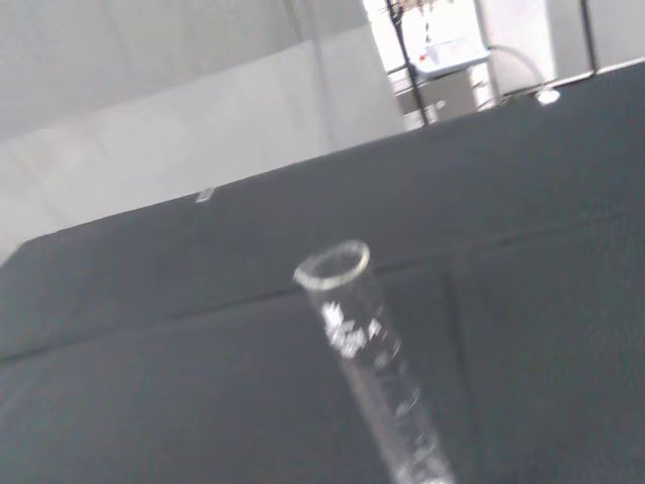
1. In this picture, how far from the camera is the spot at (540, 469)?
Roughly 0.354 m.
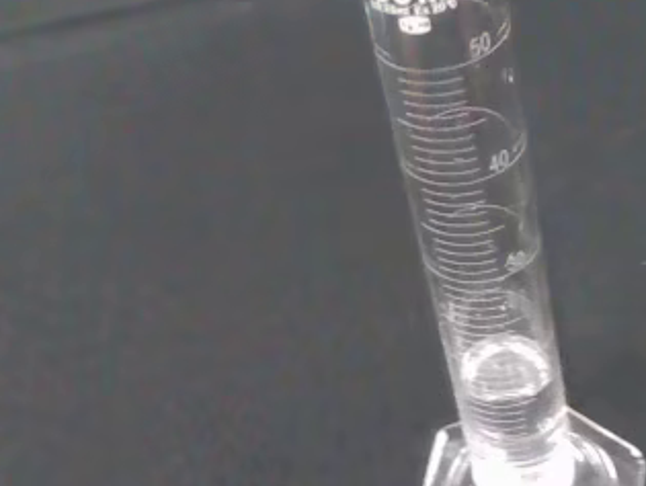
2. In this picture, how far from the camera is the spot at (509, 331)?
Roughly 0.279 m.
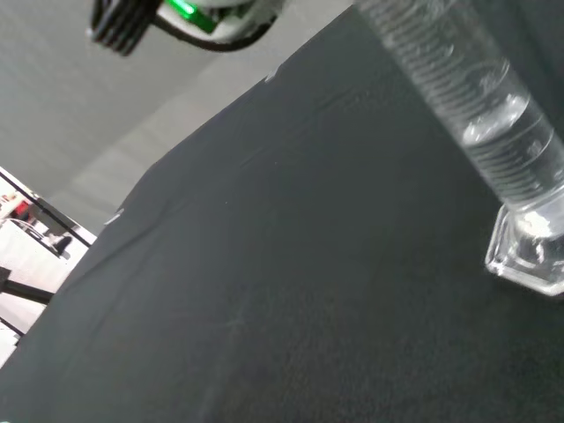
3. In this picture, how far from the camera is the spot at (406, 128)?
Roughly 0.355 m.
